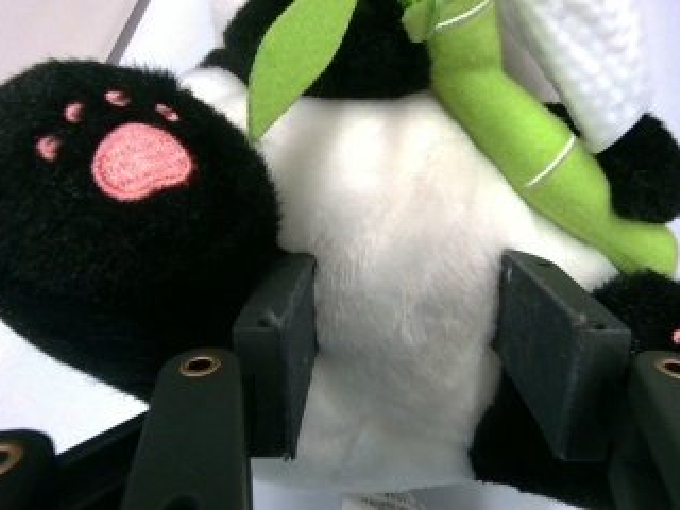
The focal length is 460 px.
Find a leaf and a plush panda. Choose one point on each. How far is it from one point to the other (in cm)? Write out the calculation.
Leaf: at (302, 37), depth ≈ 8.9 cm
Plush panda: at (117, 215), depth ≈ 7.1 cm
Difference across the image ≈ 4.4 cm
Depth difference = 8.9 - 7.1 = 1.8 cm
Total distance = sqrt(difference across the image^2 + depth difference^2) = sqrt(4.4^2 + 1.8^2) = 4.8 cm
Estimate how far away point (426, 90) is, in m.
0.10
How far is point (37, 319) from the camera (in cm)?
7.8
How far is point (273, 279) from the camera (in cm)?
8.4
